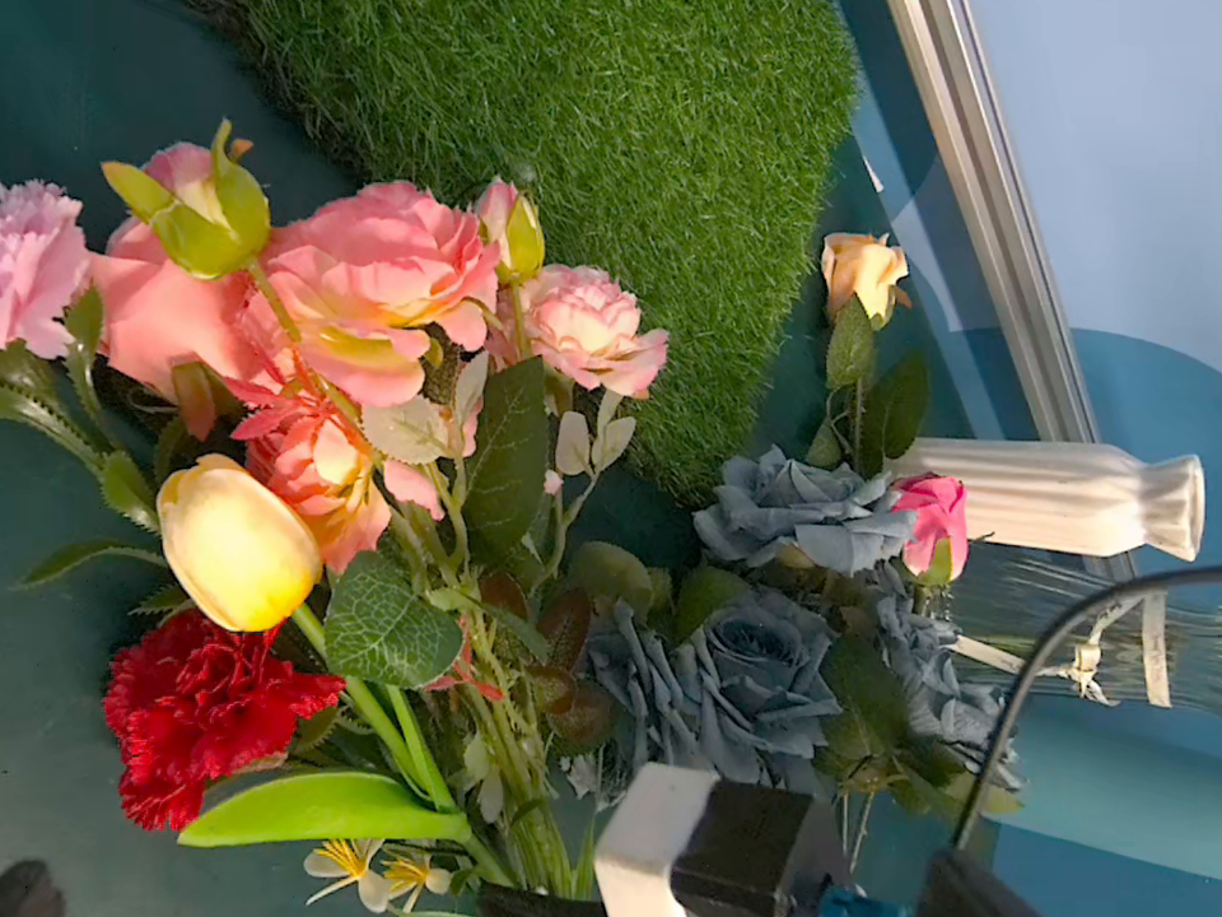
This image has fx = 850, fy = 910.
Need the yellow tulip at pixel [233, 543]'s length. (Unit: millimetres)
~43 mm
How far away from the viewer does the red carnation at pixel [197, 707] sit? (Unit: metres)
~0.222 m
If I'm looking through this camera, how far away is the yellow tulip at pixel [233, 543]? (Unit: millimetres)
~203 mm
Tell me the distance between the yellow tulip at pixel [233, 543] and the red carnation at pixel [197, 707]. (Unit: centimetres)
~4.9 cm
